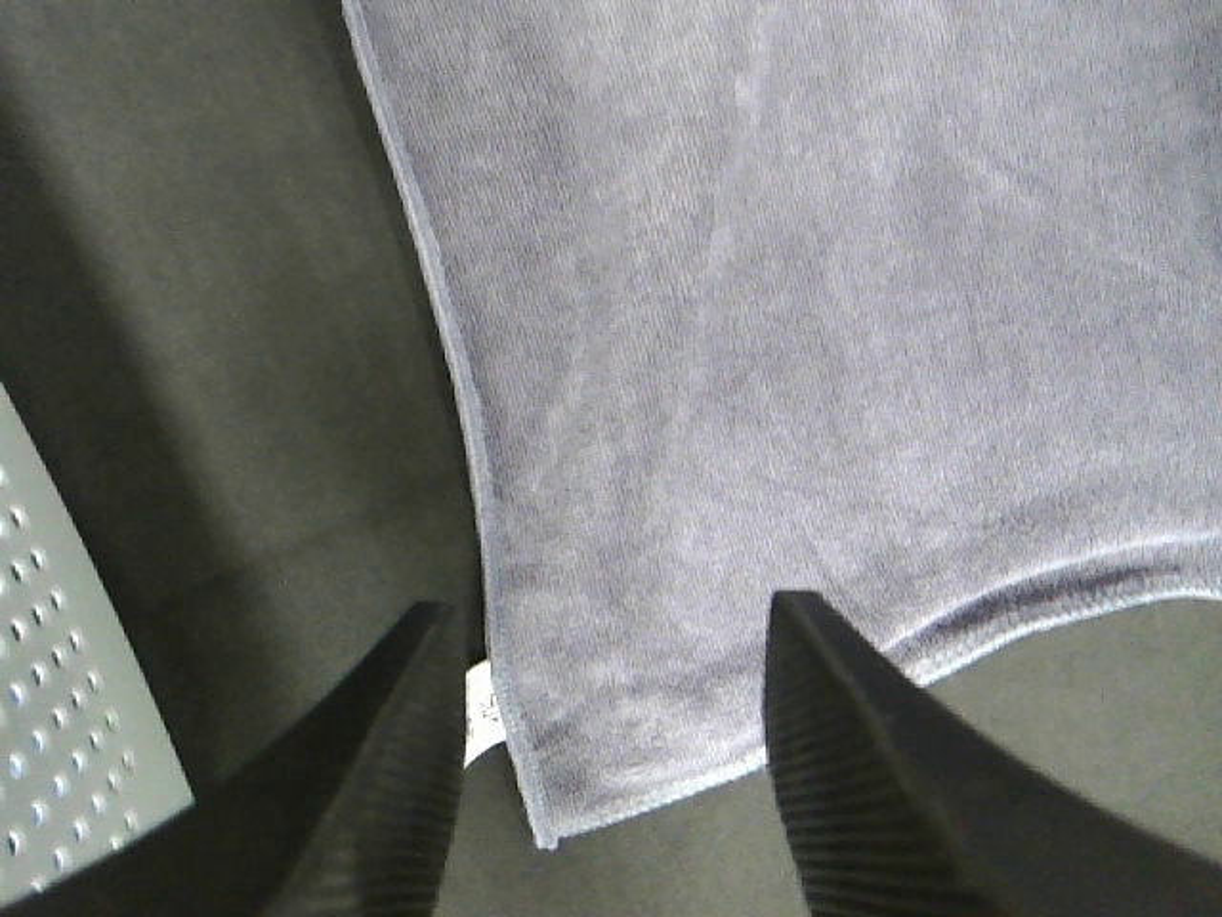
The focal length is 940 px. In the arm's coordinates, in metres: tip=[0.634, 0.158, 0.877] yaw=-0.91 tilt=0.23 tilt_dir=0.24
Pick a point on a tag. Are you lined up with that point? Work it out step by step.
Tag: at (482, 698)
Spot straight below the gripper: (548, 449)
Offset right in the picture ≈ -0.018 m
Offset up in the picture ≈ -0.070 m
Picture right, in the arm's axes = (cos(yaw), sin(yaw)) = (cos(-0.91), sin(-0.91)) = (0.614, -0.790)
Picture up, in the arm's axes = (-sin(yaw), cos(yaw)) = (0.790, 0.614)
Move = offset right × picture right + offset up × picture up = -0.018 × (0.614, -0.790) + (-0.070) × (0.790, 0.614) = (-0.066, -0.029) m
New position = tip + move = (0.634, 0.158) + (-0.066, -0.029) = (0.568, 0.129) m
Distance to move = √((-0.066)² + (-0.029)²) = 0.072 m
Lined up (within 0.02 m)? 0.072 ≥ 0.02, so no
